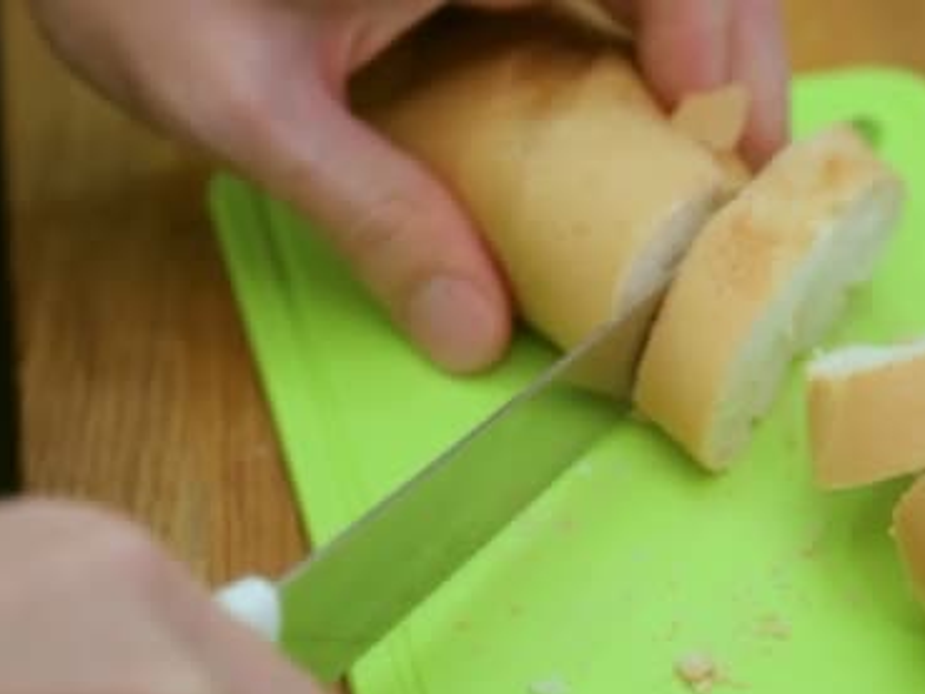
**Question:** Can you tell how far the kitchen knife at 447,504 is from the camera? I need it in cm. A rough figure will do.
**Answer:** 61 cm.

